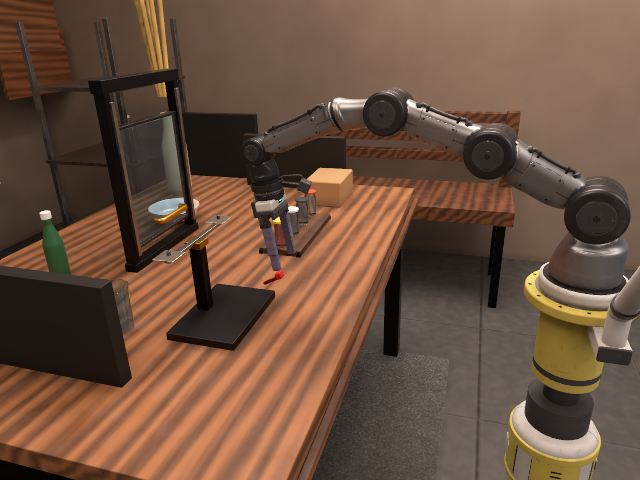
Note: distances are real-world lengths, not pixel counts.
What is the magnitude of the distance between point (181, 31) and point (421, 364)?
235.3cm

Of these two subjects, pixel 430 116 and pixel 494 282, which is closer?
pixel 430 116

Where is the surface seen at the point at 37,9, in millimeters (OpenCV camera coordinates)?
(-1697, -1385, 3052)

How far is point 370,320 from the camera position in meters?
1.155

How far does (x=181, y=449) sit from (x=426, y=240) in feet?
8.192

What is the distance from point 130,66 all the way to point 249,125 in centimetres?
131.0

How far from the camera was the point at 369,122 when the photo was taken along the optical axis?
876 millimetres

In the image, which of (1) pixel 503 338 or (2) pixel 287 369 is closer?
(2) pixel 287 369

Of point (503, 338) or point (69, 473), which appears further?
point (503, 338)

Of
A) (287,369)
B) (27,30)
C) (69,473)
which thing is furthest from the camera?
(27,30)

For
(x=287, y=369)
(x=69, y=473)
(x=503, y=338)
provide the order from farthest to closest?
(x=503, y=338), (x=287, y=369), (x=69, y=473)

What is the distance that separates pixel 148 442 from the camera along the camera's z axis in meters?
0.777

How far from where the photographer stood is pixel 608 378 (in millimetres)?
1976

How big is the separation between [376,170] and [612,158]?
4.056 feet

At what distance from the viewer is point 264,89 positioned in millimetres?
3021

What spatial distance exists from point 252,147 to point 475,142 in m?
0.433

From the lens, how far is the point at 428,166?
2911 mm

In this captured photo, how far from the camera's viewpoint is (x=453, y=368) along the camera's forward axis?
6.763ft

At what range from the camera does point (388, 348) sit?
2.126 metres

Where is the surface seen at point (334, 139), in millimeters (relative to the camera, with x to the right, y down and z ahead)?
(53, -365, 1848)

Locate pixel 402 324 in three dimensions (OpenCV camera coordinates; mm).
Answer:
(385, 395, 2372)

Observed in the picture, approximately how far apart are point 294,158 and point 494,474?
126.5 cm

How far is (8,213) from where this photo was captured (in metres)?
3.346
